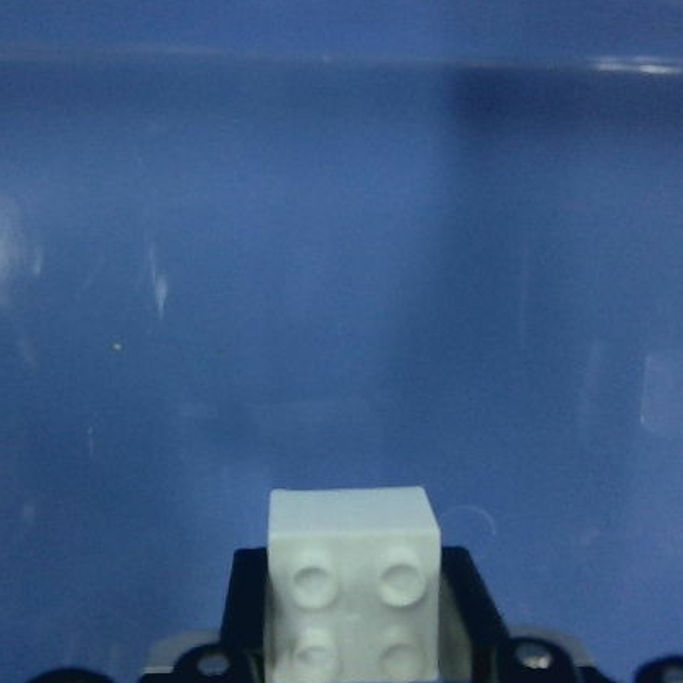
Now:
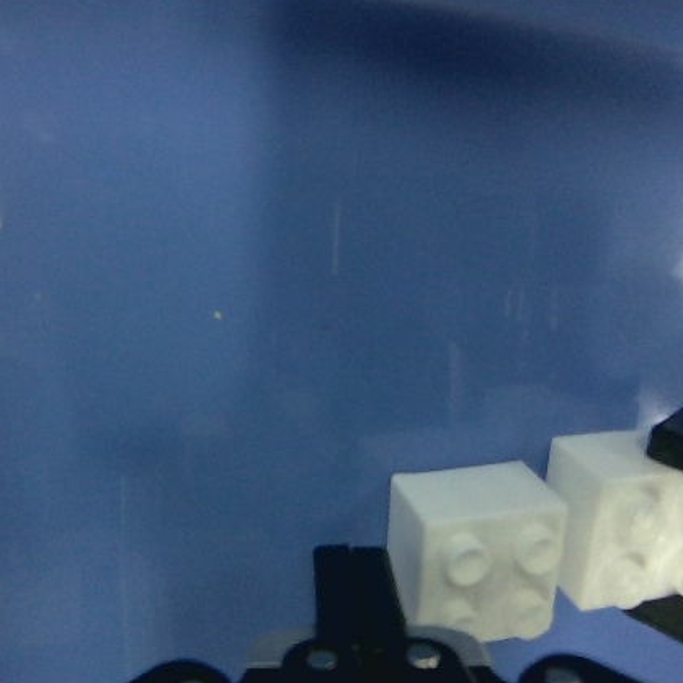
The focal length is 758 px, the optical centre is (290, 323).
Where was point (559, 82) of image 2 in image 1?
[417, 106]
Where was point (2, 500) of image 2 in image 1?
out of view
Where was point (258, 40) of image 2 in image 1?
[124, 106]
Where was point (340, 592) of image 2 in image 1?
on the gripper
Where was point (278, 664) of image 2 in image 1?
on the gripper
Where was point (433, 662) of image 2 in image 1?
on the gripper
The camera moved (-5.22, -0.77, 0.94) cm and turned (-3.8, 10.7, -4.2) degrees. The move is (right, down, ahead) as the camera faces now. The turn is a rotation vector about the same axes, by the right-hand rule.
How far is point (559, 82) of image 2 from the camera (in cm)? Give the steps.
In image 1: (417, 106)
Lens distortion: small
Corrected for the turn = (417, 106) rotated by (3.8, -10.7, 4.2) degrees = (293, 59)
Disparity in x = 293 − 559 = -266 px
Pixels from centre = 293 − 290 = 3 px
Depth = (focal length × move right − pixels from centre × move ahead) / disparity = (758 × (-5.22) − 3 × 0.94) / (-266) = (-3956.76 − 2.82) / (-266) = -3959.58 / (-266) = 14.9 cm
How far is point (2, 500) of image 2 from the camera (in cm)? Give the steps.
In image 1: out of view, so can't triangulate
Depth ≈ 14.7 cm
